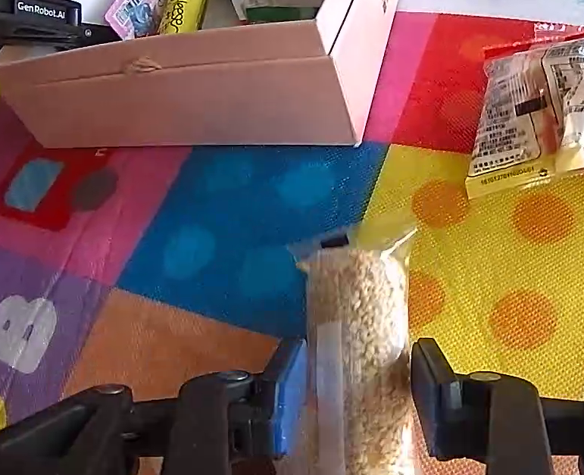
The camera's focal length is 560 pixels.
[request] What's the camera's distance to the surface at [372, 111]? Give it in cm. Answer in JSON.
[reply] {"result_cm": 25.9}
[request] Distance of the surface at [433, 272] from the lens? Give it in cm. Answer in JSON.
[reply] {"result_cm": 20.7}
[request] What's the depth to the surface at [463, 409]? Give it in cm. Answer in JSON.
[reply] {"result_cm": 9.7}
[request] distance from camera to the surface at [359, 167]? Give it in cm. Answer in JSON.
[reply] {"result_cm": 24.4}
